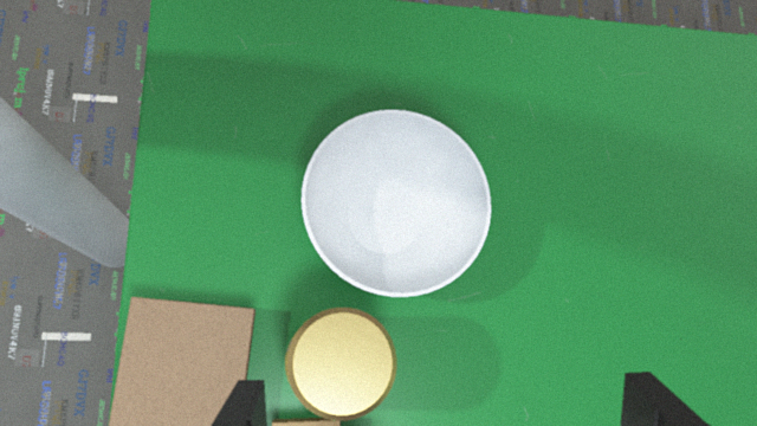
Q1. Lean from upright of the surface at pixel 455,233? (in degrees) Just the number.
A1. 35

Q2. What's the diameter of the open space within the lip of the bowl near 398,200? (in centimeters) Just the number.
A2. 14.5

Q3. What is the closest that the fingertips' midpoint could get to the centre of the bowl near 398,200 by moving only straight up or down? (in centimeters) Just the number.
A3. 14.2

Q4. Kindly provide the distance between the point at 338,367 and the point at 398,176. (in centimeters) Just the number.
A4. 19.9

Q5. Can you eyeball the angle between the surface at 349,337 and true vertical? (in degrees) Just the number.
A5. 90

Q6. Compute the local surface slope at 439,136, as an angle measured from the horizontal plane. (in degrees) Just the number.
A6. 75

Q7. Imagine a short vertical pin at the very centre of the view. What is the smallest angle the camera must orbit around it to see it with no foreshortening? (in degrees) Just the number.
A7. 74

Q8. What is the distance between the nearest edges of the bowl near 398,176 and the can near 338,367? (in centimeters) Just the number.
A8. 2.0

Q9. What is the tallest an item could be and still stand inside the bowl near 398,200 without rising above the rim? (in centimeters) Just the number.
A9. 6.4

